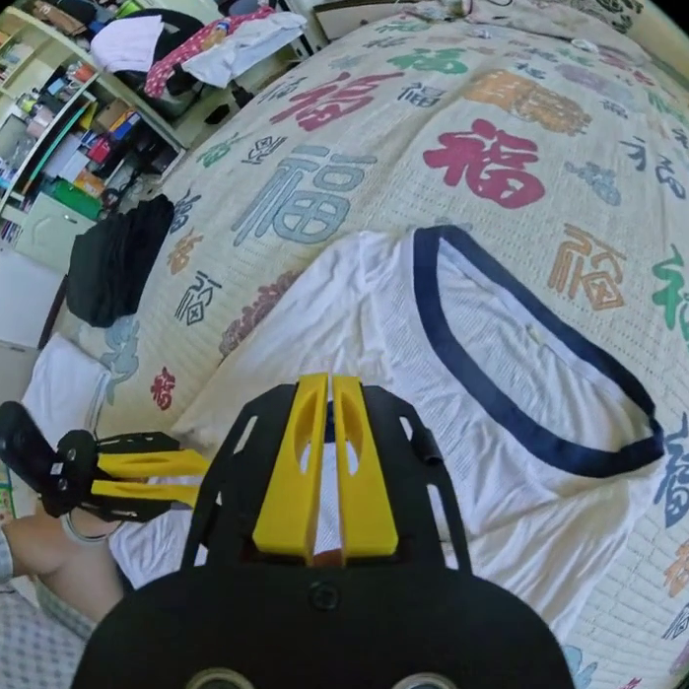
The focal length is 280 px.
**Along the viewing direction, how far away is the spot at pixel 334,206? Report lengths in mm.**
266 mm.

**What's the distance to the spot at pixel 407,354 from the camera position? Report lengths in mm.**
201 mm.

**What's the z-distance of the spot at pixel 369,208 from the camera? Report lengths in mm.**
252 mm.

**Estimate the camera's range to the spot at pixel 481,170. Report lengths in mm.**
230 mm.

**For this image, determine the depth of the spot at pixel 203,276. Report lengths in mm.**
298 mm.

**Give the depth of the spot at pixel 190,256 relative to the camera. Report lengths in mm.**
319 mm.

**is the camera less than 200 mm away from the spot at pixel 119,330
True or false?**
False.

